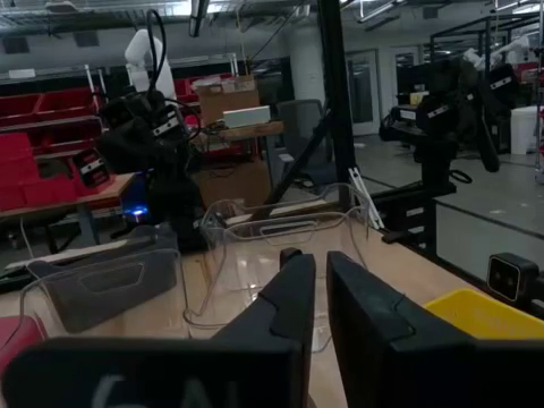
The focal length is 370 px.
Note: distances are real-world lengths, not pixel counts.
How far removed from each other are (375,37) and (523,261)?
4781 millimetres

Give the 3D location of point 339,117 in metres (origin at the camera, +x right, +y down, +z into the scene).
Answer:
(0.137, -0.176, 0.739)

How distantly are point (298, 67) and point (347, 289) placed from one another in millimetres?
5155

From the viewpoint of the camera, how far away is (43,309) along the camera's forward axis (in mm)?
594

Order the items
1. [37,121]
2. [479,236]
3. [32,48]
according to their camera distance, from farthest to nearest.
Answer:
1. [32,48]
2. [37,121]
3. [479,236]

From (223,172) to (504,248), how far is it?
1848 millimetres

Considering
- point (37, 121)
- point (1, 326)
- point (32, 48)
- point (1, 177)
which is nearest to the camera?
point (1, 326)

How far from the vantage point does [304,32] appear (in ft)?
15.610

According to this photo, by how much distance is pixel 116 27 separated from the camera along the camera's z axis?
15.273 feet

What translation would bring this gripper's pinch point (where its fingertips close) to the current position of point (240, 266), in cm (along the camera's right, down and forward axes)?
(-6.8, 8.6, 51.5)

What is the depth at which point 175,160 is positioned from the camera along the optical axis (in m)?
0.680

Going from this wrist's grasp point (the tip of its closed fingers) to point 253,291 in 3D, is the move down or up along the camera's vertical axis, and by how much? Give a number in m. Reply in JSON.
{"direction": "down", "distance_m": 0.110}

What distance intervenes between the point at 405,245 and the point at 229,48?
4677mm

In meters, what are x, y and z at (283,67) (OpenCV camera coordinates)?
(0.163, -1.817, 4.893)

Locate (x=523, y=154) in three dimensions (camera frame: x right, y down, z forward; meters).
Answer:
(3.053, -0.601, 4.266)

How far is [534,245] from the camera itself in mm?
2184

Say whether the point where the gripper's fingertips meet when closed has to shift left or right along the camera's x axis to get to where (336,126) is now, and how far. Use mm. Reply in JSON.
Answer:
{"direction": "right", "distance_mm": 114}

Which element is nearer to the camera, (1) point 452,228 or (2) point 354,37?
(1) point 452,228

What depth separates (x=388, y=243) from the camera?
2.075 feet

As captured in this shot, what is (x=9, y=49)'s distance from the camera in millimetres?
4431

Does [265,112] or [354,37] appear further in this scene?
[354,37]

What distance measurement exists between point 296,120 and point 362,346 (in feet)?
9.648

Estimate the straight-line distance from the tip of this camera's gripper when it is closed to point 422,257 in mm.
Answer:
506

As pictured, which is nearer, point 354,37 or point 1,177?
point 1,177

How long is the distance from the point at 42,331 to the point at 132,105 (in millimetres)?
343

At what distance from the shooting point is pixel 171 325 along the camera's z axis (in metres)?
0.490

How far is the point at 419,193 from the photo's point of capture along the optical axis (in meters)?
0.816
